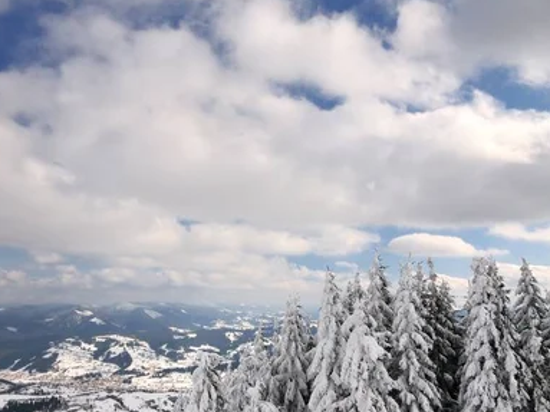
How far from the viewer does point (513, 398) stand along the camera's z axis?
2469cm

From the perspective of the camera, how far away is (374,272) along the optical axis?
1119 inches

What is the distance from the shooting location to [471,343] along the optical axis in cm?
2550

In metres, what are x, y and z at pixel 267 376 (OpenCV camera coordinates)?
(-0.51, 11.32, 29.38)

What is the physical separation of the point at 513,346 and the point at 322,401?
1138 centimetres

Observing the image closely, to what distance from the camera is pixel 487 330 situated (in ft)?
82.7

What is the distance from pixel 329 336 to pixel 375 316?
333 centimetres

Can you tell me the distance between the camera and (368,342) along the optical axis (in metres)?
23.1

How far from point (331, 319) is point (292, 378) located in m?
5.77

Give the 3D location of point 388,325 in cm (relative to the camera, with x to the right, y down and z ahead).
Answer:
(715, 761, 2866)

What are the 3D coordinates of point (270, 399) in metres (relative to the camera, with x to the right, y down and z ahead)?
(-0.31, 12.63, 28.86)

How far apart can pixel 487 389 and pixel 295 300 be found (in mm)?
12067

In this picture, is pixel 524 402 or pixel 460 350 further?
pixel 460 350

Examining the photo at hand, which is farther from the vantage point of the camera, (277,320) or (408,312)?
(277,320)

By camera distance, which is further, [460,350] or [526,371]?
[460,350]

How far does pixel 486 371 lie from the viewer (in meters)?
24.4

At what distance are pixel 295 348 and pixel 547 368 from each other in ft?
49.4

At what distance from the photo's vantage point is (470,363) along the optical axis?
25.1 m

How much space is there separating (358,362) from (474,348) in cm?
704

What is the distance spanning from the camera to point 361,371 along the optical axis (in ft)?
77.1

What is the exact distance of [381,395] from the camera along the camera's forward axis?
23.8 m
